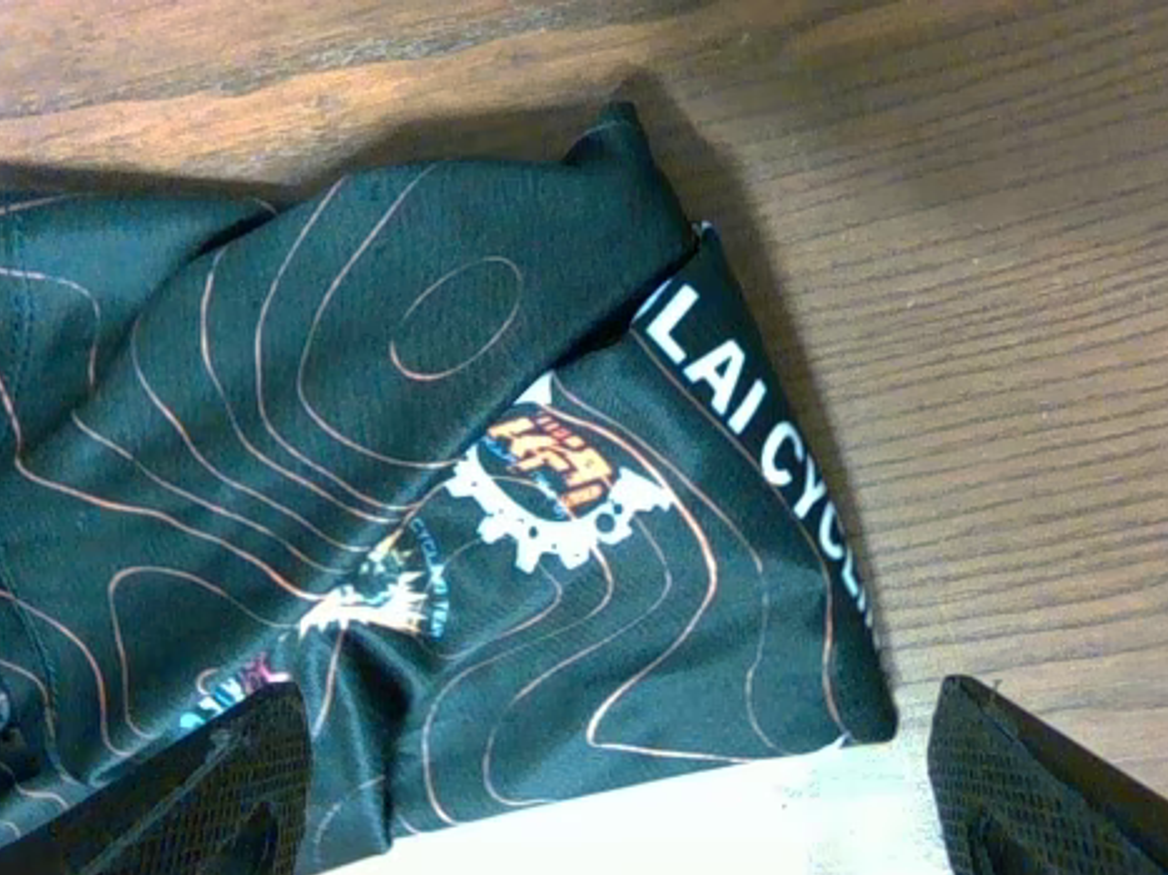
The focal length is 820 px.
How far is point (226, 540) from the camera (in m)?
0.201
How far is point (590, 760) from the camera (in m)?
0.215
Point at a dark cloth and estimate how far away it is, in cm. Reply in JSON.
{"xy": [374, 452], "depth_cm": 18.7}
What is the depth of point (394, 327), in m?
0.185
